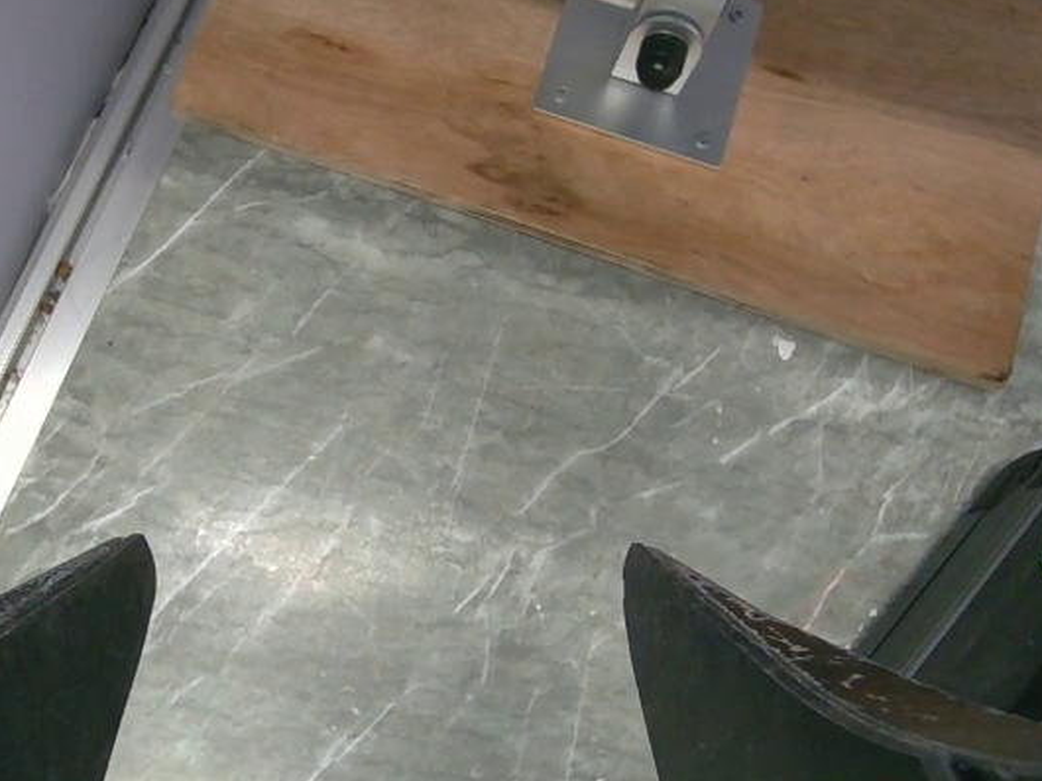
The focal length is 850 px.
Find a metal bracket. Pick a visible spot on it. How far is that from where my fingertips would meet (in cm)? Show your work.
Where the fingertips would meet: pixel (383, 561), depth ≈ 14.9 cm
Metal bracket: pixel (655, 42), depth ≈ 38.8 cm
Forward = object depth − fingertip depth = 38.8 − 14.9 = 23.9 cm
Right of the fingertips ≈ 11.5 cm
Down from the fingertips ≈ -21.0 cm
Distance = √(forward² + right² + down²) = √(23.9² + 11.5² + (-21.0)²) = 33.8 cm
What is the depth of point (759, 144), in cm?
43.1
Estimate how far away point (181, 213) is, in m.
0.420
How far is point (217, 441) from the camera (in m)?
0.403
